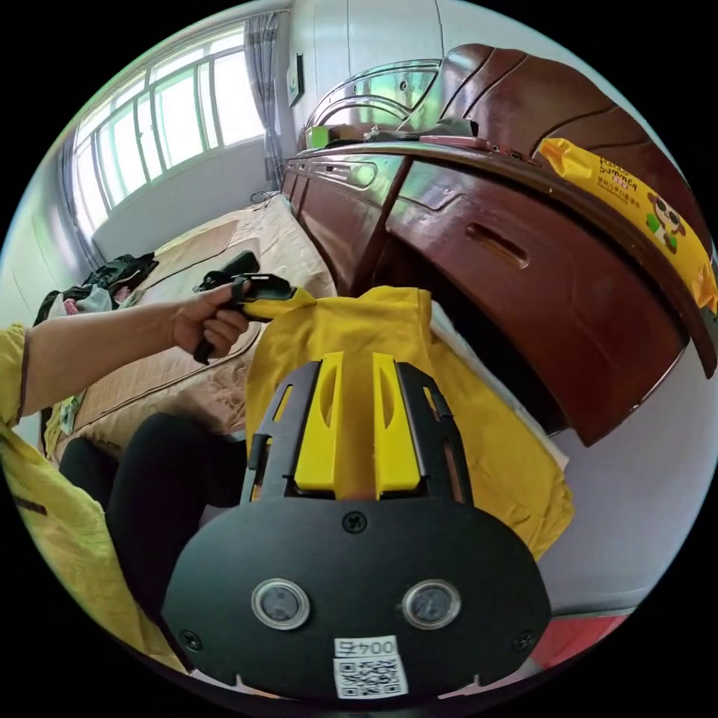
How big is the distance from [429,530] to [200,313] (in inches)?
12.01

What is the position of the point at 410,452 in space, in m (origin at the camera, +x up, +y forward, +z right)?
(-0.031, 0.069, 0.018)

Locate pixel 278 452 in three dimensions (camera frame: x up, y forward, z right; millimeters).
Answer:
(-32, 67, -29)

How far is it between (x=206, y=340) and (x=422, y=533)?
30.0 cm

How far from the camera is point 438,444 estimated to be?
0.230 ft

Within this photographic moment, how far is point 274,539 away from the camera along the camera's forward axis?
39 millimetres

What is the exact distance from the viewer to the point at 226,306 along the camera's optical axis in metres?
0.23

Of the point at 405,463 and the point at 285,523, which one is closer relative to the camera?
the point at 285,523

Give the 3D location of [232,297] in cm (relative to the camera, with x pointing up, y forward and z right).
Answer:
(8.2, 22.6, -15.9)

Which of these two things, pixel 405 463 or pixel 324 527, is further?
pixel 405 463

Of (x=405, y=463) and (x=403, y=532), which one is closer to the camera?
(x=403, y=532)

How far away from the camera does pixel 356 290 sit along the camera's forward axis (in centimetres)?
44.7

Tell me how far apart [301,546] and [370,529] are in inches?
0.70

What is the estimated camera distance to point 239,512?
4.4cm

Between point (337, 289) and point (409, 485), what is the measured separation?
50.7cm

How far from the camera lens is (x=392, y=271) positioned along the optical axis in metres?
0.40

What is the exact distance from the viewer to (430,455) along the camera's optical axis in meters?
0.07

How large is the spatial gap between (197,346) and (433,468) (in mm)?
299

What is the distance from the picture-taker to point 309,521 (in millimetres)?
44

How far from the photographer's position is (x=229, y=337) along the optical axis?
9.45 inches
